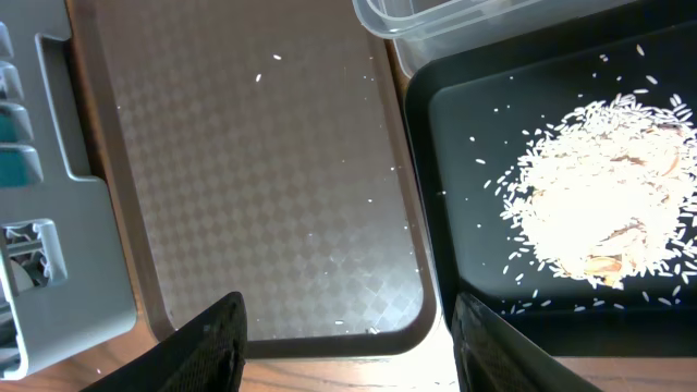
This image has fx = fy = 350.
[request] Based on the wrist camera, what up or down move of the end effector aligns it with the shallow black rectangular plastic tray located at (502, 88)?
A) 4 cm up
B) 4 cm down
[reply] A
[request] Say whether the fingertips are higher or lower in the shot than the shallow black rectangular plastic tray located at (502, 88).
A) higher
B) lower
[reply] B
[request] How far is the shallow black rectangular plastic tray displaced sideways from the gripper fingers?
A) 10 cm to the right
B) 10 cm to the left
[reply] A
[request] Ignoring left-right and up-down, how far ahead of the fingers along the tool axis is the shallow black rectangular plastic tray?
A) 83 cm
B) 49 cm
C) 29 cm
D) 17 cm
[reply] D
